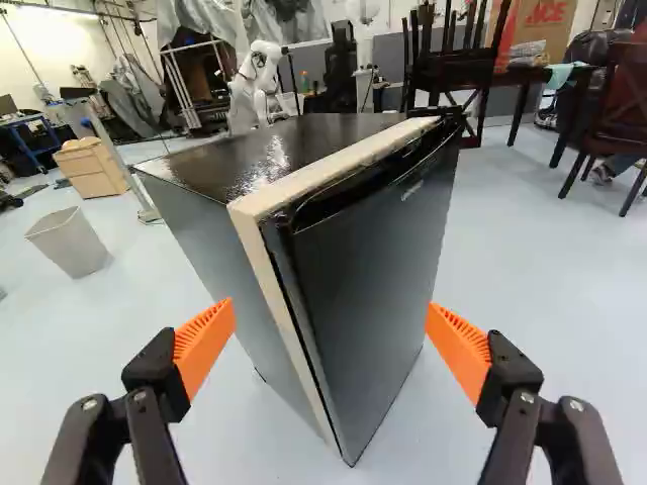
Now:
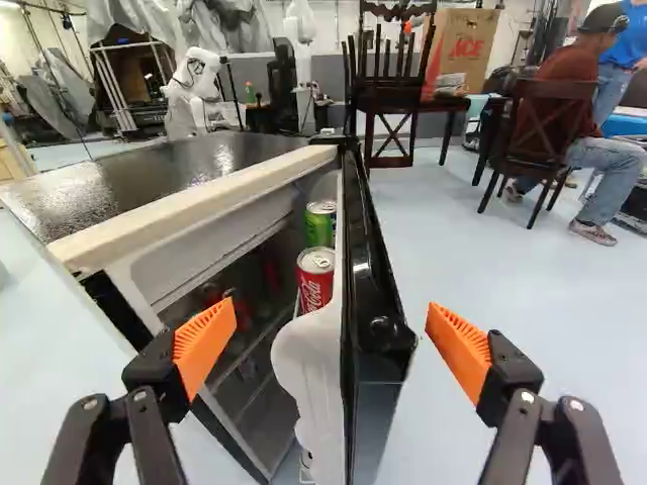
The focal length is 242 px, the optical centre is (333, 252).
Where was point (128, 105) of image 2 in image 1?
[194, 104]
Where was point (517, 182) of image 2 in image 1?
[607, 163]
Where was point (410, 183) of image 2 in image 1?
[478, 166]
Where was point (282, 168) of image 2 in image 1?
[399, 139]
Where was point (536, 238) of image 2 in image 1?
[629, 227]
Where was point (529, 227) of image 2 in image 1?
[621, 215]
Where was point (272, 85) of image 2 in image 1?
[329, 72]
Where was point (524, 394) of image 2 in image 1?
on the gripper
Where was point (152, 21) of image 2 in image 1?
[213, 20]
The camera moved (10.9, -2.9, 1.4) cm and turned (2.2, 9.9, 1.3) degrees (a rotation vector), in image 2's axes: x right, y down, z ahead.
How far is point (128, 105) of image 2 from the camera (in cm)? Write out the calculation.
In image 1: (194, 104)
Lens distortion: small
Without the rotation = (194, 104) rotated by (-2.2, -9.9, -1.3) degrees = (132, 103)
Disparity in x = 132 - 128 = 4 px, too small to triangulate
Depth ≈ 441.9 cm
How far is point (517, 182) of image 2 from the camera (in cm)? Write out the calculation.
In image 1: (607, 163)
Lens distortion: too large to triangulate
Depth ≈ 200.9 cm
